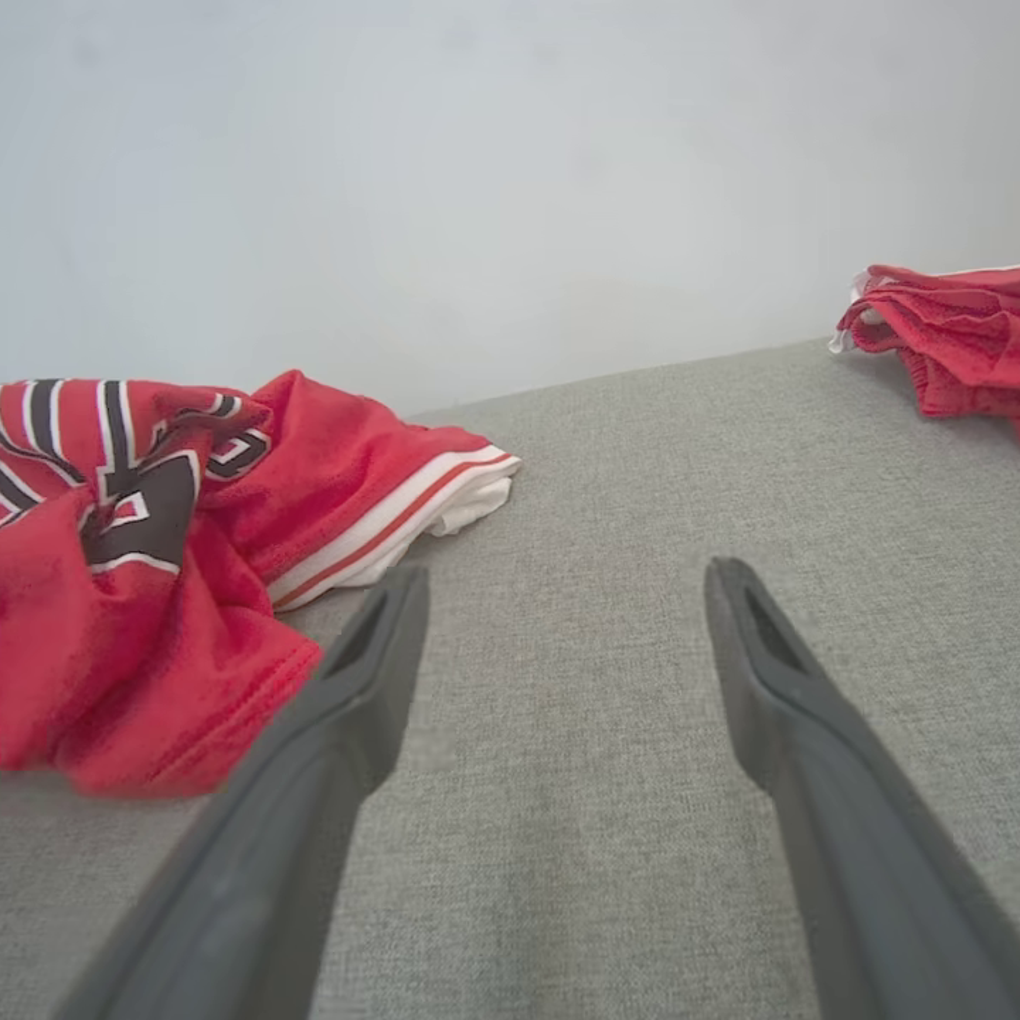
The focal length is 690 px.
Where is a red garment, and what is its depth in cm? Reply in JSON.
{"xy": [53, 543], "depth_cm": 17.5}
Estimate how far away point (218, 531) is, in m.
0.22
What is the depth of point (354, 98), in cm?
47.6
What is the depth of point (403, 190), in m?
0.51
